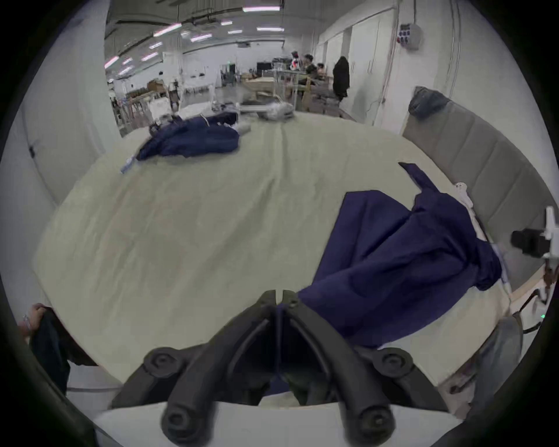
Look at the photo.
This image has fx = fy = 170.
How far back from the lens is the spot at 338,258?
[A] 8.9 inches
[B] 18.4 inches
A
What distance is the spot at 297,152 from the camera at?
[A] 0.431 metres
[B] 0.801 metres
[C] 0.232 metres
A
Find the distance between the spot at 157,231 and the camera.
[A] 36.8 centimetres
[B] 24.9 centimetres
B
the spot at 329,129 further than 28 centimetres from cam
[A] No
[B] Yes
B
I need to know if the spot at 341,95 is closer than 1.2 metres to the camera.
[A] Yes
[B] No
B
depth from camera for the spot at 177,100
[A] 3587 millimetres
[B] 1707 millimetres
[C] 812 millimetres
A
